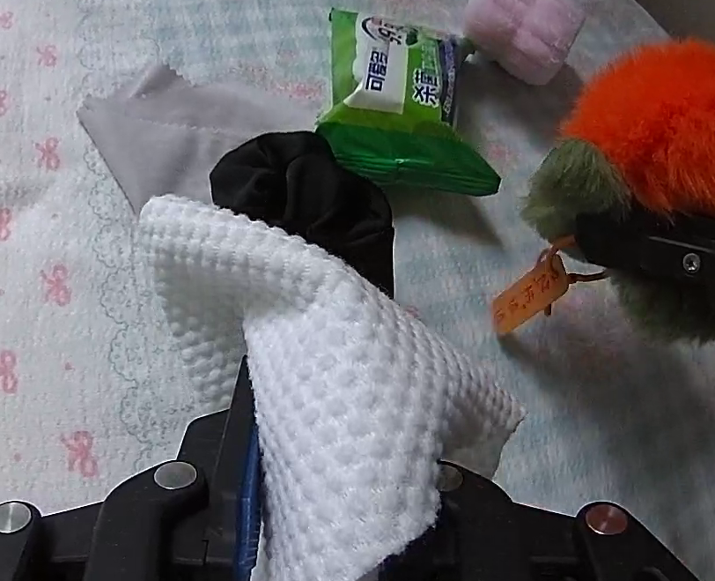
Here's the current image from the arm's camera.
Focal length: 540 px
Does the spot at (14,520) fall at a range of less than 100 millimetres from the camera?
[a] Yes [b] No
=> [a] Yes
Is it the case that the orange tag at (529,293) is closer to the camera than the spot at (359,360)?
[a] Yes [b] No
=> [b] No
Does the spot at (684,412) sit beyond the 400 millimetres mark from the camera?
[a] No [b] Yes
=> [a] No
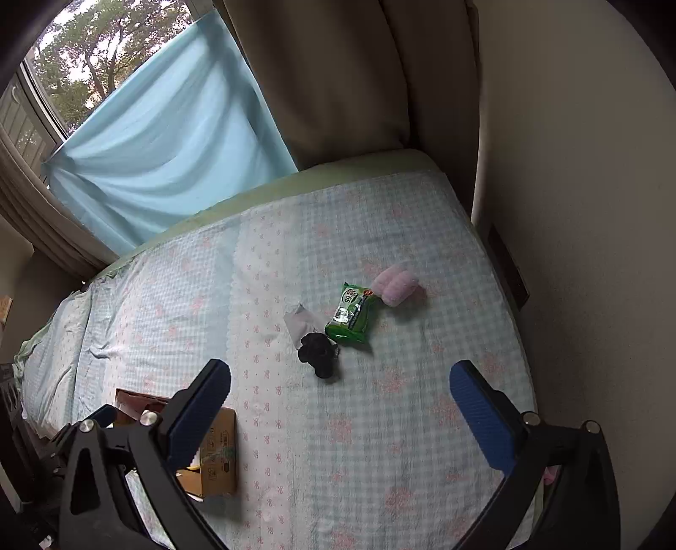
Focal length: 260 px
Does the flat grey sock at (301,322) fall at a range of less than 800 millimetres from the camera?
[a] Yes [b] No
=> [a] Yes
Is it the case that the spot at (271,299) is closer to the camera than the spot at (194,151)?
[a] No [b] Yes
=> [b] Yes
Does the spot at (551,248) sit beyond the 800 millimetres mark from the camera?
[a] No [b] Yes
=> [a] No
